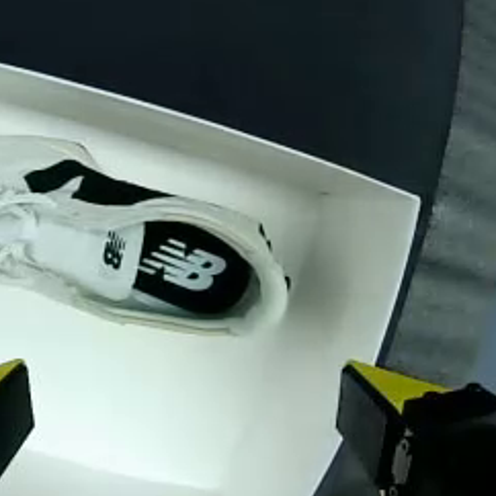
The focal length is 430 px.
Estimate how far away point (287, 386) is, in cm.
30.4
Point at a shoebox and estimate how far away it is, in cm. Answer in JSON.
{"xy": [175, 456], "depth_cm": 34.9}
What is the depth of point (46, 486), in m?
0.296
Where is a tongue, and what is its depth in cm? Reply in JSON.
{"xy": [101, 261], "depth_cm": 25.8}
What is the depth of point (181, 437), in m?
0.348
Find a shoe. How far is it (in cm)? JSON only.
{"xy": [23, 205], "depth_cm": 25.6}
